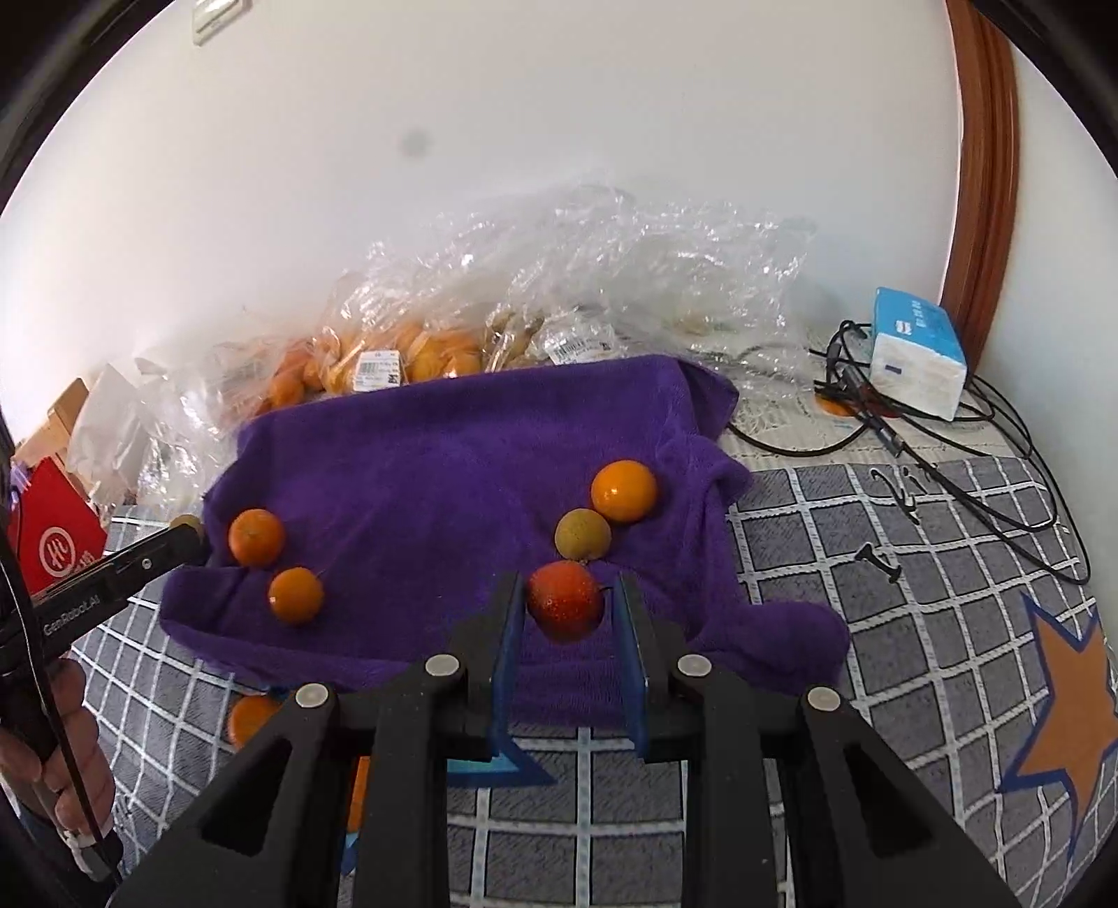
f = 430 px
direction to move the orange seen at [624, 489] to reach the purple towel seen at [448, 482], left or right: left
As the camera sees it, getting the small greenish fruit seen at [582, 535] to the purple towel seen at [448, 482] takes a move of 0.082 meters to the left, 0.024 meters up and 0.061 meters forward.
To get the orange seen at [624, 489] to the position of the red fruit seen at [564, 601], move it in camera terms 0.029 meters to the left, 0.026 meters down and 0.105 meters back.
